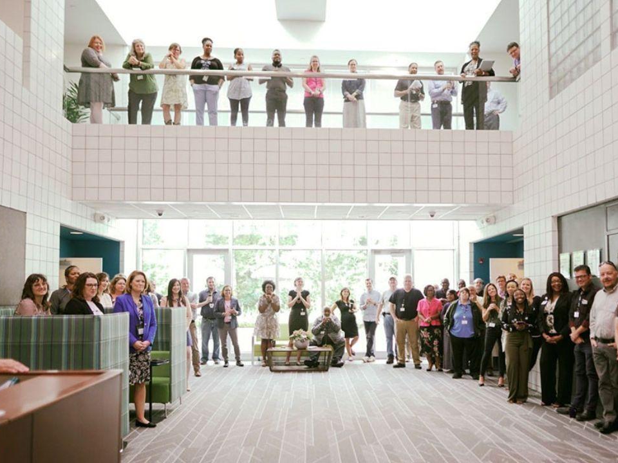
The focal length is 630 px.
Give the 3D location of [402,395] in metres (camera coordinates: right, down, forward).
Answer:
(1.14, 2.00, 7.64)

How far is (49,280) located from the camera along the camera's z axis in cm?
810

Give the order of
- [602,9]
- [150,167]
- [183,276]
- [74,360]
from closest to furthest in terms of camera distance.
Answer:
[74,360] < [602,9] < [150,167] < [183,276]

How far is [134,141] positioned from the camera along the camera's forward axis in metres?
8.69

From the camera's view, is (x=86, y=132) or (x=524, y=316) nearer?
(x=524, y=316)

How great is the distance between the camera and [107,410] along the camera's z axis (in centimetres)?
218

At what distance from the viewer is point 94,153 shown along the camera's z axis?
343 inches

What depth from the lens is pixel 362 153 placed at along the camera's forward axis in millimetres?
8786

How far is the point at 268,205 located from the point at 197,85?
1.97 m

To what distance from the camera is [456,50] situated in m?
12.8

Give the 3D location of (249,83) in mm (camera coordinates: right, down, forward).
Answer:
(-821, -2055, 8772)

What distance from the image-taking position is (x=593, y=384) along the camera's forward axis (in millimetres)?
5976

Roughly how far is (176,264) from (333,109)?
575cm

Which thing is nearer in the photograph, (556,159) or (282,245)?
(556,159)

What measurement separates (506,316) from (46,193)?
5796 millimetres

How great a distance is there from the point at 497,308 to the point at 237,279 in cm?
619

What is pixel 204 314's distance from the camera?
431 inches

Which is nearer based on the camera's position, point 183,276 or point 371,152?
point 371,152

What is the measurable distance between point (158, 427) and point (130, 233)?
7.12 metres

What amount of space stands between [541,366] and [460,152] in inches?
129

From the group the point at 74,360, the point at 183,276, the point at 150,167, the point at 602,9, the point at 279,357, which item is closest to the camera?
the point at 74,360

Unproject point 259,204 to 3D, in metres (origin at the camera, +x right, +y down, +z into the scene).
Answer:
(-0.71, -0.39, 9.10)

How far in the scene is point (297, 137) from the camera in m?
8.79
